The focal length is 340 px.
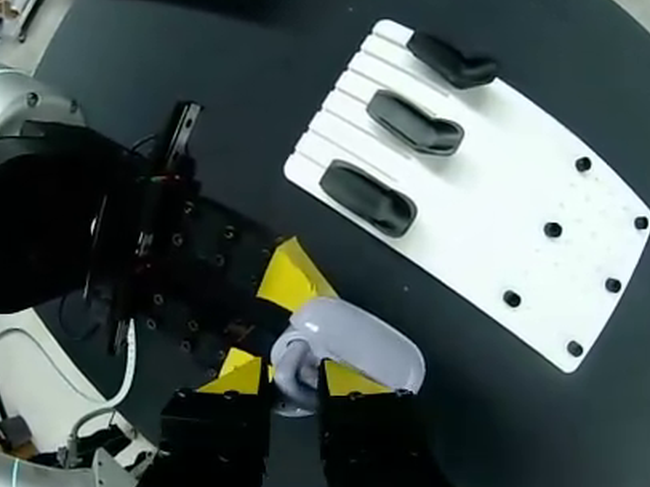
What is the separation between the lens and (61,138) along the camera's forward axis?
0.11 meters

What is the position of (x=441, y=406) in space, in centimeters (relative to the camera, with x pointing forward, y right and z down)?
(24.9, 10.0, 13.6)

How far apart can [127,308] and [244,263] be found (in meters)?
0.07

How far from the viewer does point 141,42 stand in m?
0.29

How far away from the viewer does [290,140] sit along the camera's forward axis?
0.866 ft

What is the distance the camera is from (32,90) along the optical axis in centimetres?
12.5

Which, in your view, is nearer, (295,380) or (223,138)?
(295,380)

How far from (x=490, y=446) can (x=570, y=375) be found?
0.09 metres

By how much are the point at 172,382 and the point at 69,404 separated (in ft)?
6.14

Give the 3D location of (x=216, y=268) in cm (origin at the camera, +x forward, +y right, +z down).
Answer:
(12.5, -4.1, 1.0)

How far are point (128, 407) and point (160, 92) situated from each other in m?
0.37

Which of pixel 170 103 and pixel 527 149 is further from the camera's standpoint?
pixel 170 103

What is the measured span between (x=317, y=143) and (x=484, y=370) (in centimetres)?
22.6

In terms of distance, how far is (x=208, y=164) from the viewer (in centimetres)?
28.1

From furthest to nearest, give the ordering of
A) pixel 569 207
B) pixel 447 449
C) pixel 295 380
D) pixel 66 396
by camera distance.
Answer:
pixel 66 396 → pixel 447 449 → pixel 569 207 → pixel 295 380

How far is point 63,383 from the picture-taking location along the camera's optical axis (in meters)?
1.38

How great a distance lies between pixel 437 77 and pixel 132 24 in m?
0.35

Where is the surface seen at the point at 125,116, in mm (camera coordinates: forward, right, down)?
(301, -214, -138)

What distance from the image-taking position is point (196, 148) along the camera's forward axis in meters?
0.28

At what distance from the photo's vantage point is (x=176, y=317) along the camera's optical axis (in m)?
0.13

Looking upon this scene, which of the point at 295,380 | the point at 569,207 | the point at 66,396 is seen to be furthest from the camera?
the point at 66,396

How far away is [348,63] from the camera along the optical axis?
0.25 meters

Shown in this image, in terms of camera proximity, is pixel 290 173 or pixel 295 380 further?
pixel 290 173
